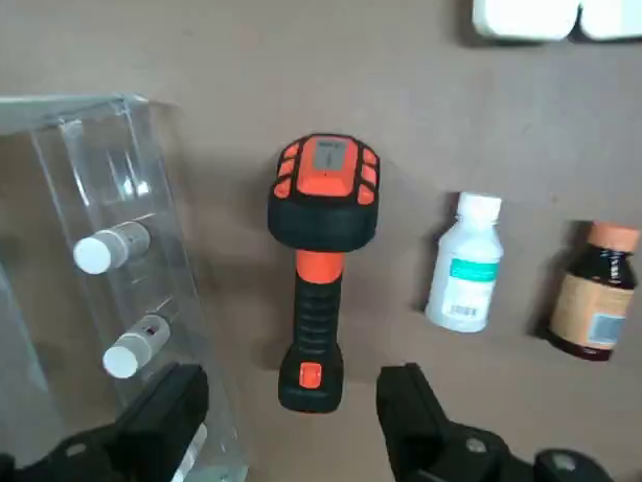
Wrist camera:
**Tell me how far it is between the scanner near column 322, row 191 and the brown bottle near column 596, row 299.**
21.3 cm

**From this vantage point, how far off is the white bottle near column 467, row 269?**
28.5 cm

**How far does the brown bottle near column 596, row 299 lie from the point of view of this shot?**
28.7 cm

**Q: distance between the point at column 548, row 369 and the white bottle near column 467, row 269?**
14.2 cm

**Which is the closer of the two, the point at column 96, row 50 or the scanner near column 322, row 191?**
the scanner near column 322, row 191

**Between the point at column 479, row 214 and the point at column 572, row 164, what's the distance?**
8.9 cm

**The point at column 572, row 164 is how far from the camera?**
30.4 cm

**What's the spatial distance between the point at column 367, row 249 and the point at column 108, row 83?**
23.9 cm

